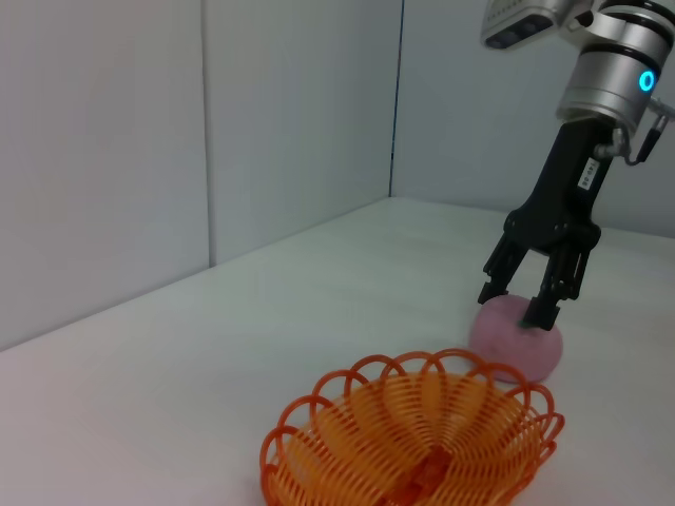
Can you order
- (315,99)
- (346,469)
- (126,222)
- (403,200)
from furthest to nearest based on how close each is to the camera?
(403,200), (315,99), (126,222), (346,469)

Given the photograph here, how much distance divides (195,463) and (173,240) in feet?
0.891

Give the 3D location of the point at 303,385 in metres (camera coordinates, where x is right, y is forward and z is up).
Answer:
(-0.018, 0.426, -0.086)

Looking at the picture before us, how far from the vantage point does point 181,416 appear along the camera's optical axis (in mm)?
390

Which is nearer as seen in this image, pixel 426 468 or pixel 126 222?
pixel 426 468

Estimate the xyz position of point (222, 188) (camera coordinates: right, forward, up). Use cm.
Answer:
(-10.4, 61.9, 6.6)

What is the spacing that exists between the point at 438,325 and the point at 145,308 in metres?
0.244

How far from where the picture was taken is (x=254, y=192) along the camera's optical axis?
0.661m

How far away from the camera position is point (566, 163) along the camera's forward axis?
418mm

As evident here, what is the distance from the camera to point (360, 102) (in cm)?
80.4

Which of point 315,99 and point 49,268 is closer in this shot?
point 49,268

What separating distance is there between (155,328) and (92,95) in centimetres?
18.2

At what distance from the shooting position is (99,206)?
1.654 ft

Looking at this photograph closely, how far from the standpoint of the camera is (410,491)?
0.325 m

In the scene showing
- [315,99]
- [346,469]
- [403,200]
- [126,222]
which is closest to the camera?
[346,469]

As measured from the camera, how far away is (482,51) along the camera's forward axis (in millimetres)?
820

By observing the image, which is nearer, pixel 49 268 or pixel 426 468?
pixel 426 468

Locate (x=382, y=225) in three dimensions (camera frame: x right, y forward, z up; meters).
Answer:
(0.064, 0.793, 0.039)

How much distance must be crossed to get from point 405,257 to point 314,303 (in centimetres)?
15.6

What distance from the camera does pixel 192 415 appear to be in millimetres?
390

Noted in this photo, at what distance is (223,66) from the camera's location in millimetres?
587

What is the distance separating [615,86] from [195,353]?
0.332 m

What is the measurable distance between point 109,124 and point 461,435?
34.3cm
